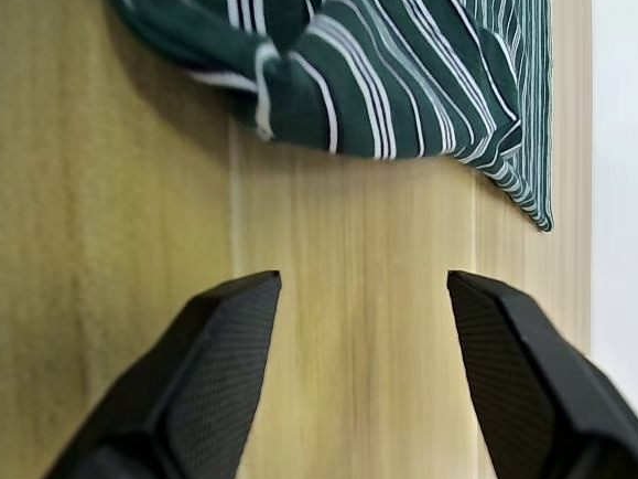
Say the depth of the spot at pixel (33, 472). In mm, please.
84
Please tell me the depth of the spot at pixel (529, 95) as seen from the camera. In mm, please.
321
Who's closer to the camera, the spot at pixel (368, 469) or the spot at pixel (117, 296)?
spot at pixel (117, 296)
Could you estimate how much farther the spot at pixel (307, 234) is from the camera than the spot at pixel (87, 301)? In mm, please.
47
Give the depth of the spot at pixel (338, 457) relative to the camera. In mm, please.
156
